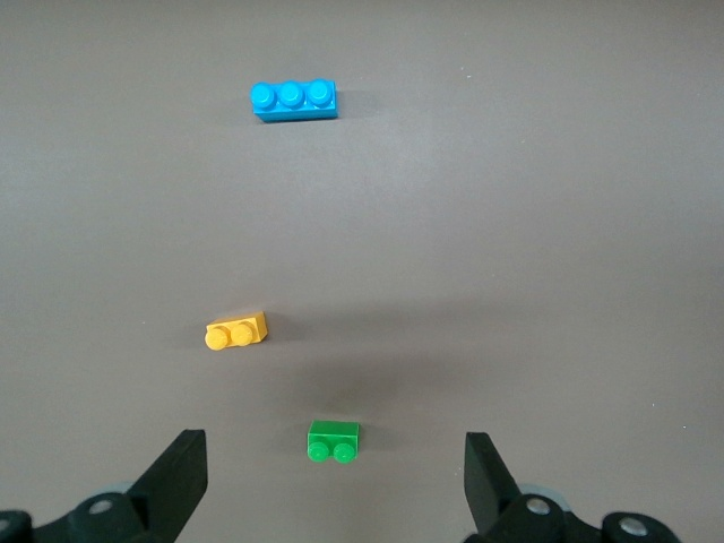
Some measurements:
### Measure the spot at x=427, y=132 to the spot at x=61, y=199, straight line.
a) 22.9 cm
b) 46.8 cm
b

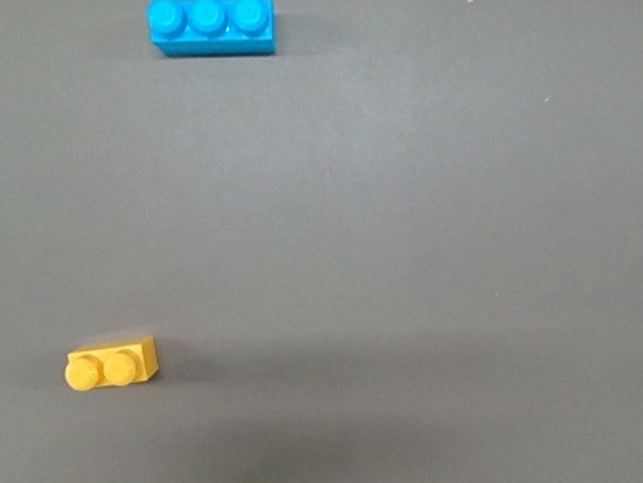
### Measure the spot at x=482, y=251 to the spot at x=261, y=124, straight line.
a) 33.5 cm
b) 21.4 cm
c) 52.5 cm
b

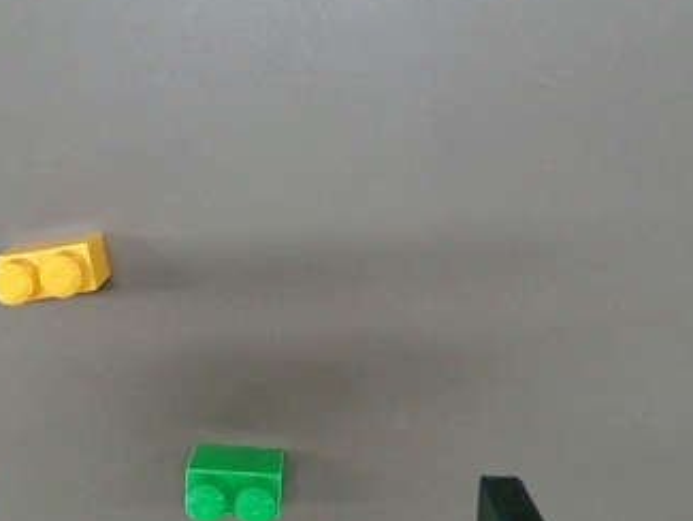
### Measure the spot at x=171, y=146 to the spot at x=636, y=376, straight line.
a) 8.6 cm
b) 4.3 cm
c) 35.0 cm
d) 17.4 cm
c

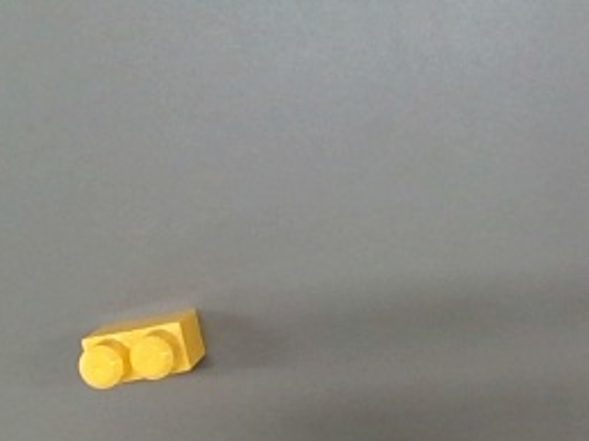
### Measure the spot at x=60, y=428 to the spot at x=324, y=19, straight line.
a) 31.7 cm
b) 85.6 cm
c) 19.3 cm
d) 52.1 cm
a

